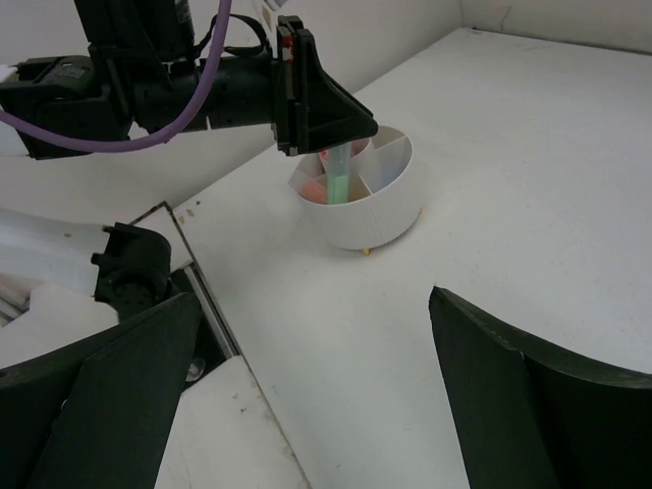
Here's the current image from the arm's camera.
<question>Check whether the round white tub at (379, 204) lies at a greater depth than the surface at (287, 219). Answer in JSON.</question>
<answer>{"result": false}</answer>
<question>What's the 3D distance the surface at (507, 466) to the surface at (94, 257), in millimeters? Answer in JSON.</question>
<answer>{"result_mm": 419}</answer>
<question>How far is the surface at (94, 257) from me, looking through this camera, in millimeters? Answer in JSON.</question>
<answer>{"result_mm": 401}</answer>
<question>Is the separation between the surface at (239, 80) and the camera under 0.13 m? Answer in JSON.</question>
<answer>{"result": false}</answer>
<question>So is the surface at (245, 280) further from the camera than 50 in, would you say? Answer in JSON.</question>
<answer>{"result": false}</answer>
